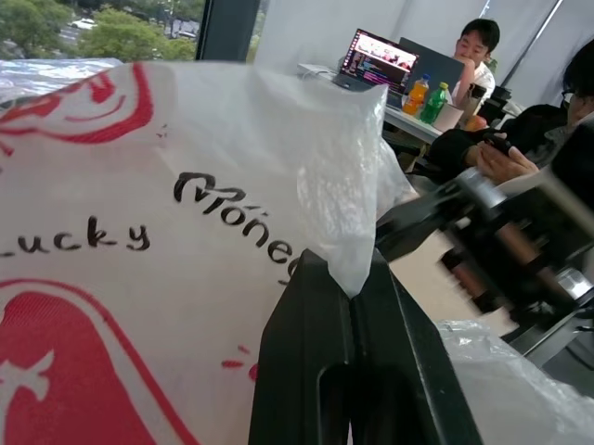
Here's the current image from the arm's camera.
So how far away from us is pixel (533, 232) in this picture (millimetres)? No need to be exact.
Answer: Roughly 155mm from the viewpoint.
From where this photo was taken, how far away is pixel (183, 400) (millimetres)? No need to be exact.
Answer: About 116mm.
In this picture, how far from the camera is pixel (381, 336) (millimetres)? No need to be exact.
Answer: Estimated at 63mm.
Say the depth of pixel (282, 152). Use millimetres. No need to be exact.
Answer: It's 104mm away.
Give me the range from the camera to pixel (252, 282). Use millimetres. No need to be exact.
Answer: Close to 108mm.
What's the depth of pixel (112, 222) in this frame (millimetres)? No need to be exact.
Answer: It's 117mm away.
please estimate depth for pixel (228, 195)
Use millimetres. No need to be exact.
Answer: Its depth is about 108mm.
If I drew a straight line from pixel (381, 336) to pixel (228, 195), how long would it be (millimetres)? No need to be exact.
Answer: Around 63mm, point to point.
